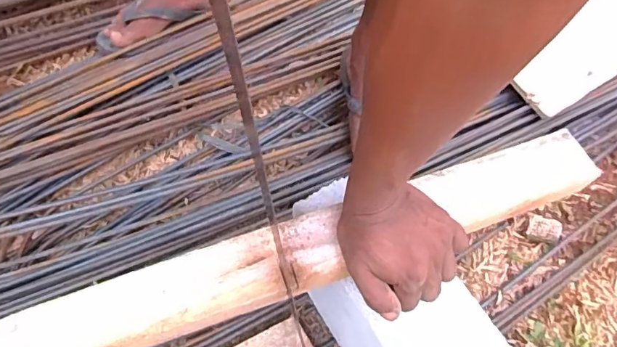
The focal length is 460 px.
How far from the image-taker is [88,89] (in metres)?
0.711

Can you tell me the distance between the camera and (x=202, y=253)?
0.418 meters

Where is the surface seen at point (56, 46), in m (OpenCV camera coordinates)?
(-0.455, -0.229, 0.811)

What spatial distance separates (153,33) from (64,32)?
213mm

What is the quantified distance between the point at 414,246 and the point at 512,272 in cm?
38.2

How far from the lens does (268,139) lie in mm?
750

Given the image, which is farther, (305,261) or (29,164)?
(29,164)

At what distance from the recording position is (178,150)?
2.364 feet

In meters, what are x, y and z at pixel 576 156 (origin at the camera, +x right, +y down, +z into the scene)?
(0.268, -0.017, 0.492)

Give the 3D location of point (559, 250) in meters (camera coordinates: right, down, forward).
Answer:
(0.373, 0.117, 0.726)

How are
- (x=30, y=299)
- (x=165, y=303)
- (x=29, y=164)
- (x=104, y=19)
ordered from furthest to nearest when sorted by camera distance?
1. (x=104, y=19)
2. (x=29, y=164)
3. (x=30, y=299)
4. (x=165, y=303)

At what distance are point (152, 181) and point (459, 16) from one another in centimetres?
57.8

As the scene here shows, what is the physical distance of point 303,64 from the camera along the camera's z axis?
32.43 inches

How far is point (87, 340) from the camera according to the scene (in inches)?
14.87

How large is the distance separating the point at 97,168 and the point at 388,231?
493mm

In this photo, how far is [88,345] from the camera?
377mm

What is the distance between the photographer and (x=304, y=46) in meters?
0.845

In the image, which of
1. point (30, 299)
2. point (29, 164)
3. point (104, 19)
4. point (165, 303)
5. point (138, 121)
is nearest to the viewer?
point (165, 303)

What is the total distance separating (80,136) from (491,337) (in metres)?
0.611

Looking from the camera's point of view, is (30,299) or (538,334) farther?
(538,334)

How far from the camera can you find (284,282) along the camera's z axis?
16.07 inches

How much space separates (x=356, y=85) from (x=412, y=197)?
324 mm

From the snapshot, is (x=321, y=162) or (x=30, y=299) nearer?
(x=30, y=299)
